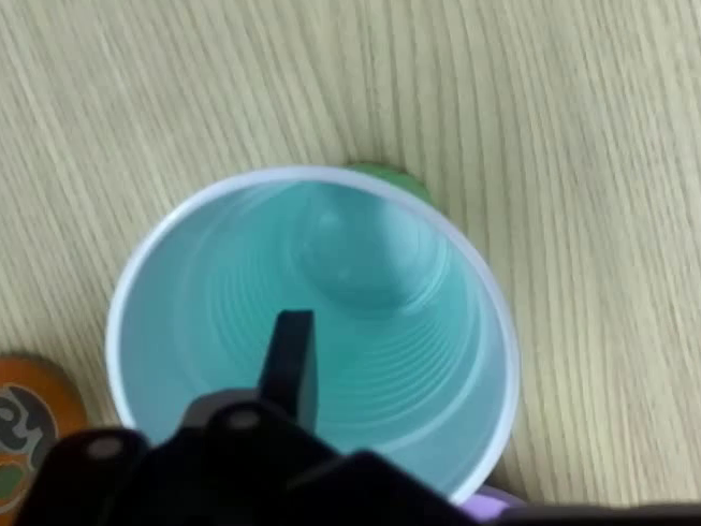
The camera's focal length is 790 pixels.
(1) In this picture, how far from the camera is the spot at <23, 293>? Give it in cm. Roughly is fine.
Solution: Depth: 31 cm.
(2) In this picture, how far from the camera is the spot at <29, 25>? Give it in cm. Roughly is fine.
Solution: Depth: 28 cm.
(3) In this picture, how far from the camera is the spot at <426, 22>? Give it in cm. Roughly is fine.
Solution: Depth: 26 cm.
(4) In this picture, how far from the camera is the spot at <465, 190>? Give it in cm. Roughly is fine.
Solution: Depth: 28 cm.
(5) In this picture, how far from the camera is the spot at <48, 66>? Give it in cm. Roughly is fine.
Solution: Depth: 29 cm.
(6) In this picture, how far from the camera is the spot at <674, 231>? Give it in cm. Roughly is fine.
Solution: Depth: 27 cm.
